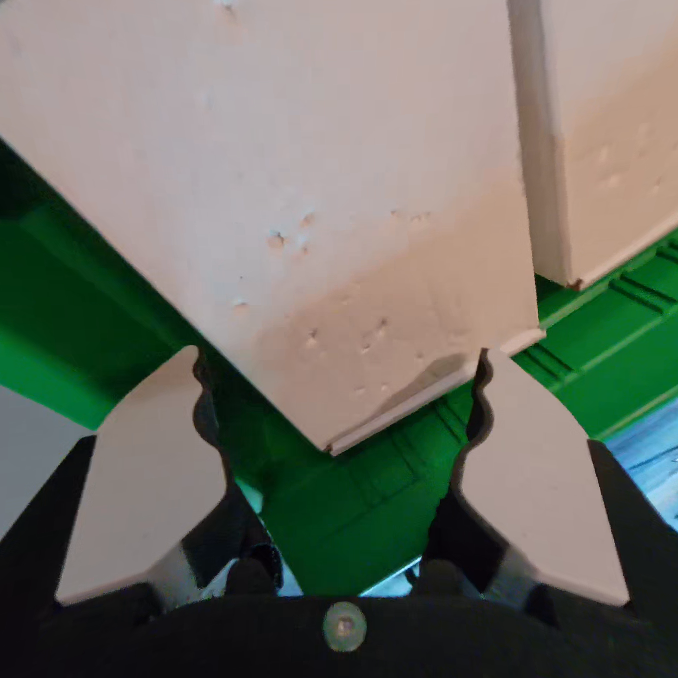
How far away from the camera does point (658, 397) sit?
130 millimetres

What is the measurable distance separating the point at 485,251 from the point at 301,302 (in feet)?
0.20

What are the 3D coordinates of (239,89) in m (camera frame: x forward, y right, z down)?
(0.082, -0.020, -0.050)

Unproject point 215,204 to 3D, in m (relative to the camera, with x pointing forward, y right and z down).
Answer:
(0.092, -0.029, -0.031)

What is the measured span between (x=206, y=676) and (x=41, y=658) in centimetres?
2.4

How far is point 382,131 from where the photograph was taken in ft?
0.31

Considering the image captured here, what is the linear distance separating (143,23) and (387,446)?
149mm

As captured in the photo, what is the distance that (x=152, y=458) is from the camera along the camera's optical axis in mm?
78

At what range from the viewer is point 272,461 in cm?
18.3

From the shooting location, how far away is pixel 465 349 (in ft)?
0.48

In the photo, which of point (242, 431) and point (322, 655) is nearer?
point (322, 655)

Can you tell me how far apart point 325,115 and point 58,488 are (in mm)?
96

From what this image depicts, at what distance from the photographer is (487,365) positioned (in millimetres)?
112

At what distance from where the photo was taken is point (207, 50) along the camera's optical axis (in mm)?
77

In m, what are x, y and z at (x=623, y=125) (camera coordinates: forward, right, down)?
(0.116, 0.085, -0.063)

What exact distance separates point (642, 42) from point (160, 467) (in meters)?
0.16

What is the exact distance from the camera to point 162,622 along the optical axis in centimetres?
4.7

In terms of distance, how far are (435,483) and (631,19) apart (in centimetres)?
15.0

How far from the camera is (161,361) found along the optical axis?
0.15 m
